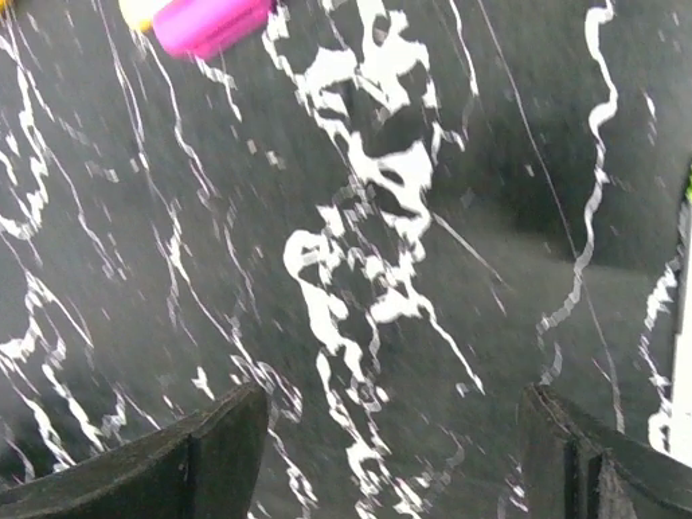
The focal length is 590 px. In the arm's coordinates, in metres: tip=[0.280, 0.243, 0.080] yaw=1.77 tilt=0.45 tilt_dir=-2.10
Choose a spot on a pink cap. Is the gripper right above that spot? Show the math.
Pink cap: pixel (198, 26)
Going straight down, the gripper lands at: (459, 278)
Error right in the image ≈ -0.077 m
Error up in the image ≈ 0.077 m
Image right, in the arm's axes = (cos(yaw), sin(yaw)) = (cos(1.77), sin(1.77)) = (-0.198, 0.980)
Image up, in the arm's axes = (-sin(yaw), cos(yaw)) = (-0.980, -0.198)
Move = error right × image right + error up × image up = -0.077 × (-0.198, 0.980) + 0.077 × (-0.980, -0.198) = (-0.060, -0.091) m
Goal = tip + move = (0.280, 0.243) + (-0.060, -0.091) = (0.220, 0.152) m
Distance to move = √((-0.060)² + (-0.091)²) = 0.109 m
Lined up (within 0.02 m)? 0.109 ≥ 0.02, so no
